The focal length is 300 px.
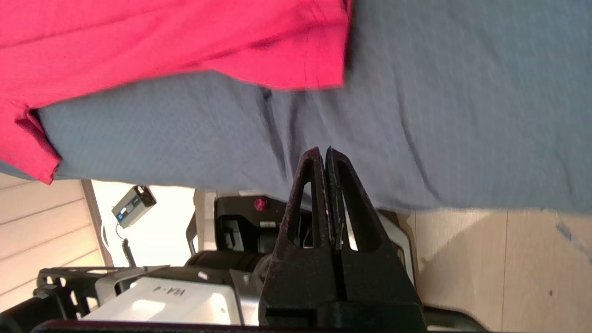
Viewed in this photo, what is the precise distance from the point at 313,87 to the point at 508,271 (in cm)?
77.6

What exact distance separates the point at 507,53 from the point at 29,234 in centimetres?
153.3

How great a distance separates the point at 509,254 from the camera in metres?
0.697

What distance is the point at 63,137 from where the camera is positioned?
13.85 inches

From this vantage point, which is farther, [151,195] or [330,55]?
[151,195]

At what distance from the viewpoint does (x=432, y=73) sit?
16.6 centimetres

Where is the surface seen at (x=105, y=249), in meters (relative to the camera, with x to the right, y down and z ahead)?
(-0.887, 0.380, 1.377)

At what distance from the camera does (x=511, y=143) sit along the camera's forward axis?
170 millimetres

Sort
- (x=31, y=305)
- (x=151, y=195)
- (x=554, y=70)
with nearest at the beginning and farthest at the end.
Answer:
(x=554, y=70)
(x=31, y=305)
(x=151, y=195)

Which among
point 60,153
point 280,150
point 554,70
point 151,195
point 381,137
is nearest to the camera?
point 554,70

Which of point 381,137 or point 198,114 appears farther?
point 198,114

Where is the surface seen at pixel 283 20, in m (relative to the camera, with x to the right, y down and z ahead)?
(-0.007, -0.082, 0.167)

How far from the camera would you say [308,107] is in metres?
0.210

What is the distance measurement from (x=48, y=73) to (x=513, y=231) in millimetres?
871

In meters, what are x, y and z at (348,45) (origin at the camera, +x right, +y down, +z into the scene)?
(0.031, -0.072, 0.176)

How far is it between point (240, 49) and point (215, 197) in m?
0.578

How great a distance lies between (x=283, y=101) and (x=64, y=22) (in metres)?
0.240

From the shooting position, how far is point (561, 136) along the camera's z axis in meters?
0.159

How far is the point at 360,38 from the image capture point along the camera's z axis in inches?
6.77

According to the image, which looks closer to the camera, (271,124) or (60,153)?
(271,124)

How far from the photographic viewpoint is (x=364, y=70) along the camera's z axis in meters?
0.178

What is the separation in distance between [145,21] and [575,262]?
0.893m

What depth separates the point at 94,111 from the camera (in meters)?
0.311
